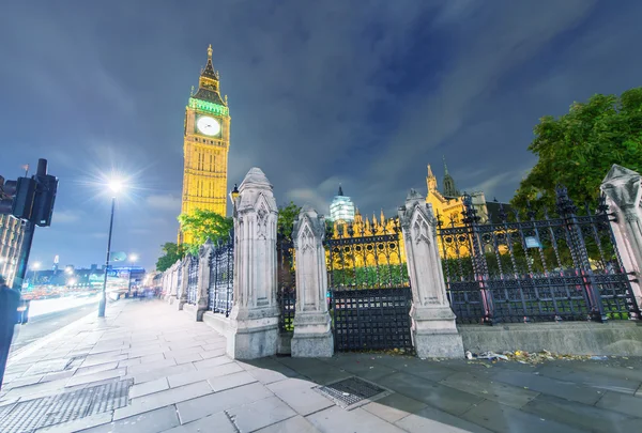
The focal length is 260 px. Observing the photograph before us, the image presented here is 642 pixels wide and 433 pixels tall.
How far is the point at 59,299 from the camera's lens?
44719 mm

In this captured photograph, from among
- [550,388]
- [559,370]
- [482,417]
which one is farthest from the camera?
[559,370]

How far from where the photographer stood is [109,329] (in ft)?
36.4

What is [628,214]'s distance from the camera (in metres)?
6.15

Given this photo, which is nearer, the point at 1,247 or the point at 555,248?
the point at 1,247

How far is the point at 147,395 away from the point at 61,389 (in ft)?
6.13

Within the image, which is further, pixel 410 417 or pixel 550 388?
pixel 550 388

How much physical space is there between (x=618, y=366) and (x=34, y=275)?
88.1 m

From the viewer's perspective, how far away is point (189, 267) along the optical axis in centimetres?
1634

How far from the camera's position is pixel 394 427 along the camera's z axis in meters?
3.00

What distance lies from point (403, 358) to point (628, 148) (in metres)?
14.8

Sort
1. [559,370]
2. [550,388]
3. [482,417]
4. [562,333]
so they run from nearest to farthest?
[482,417], [550,388], [559,370], [562,333]

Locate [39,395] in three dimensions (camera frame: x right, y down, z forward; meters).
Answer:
(-4.78, 3.03, 4.38)

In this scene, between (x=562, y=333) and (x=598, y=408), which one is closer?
(x=598, y=408)

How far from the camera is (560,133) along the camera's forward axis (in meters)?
14.3

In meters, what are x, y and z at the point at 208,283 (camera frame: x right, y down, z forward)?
(-5.40, 3.22, 12.36)

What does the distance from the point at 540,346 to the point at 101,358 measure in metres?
10.4

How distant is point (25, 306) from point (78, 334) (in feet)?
33.4

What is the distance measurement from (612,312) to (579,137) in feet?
38.3

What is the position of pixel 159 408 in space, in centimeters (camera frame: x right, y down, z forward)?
(-227, 272, 365)

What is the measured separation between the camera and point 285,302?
702 centimetres

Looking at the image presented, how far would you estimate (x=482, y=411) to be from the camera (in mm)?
3295

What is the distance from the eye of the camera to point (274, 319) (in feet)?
21.4
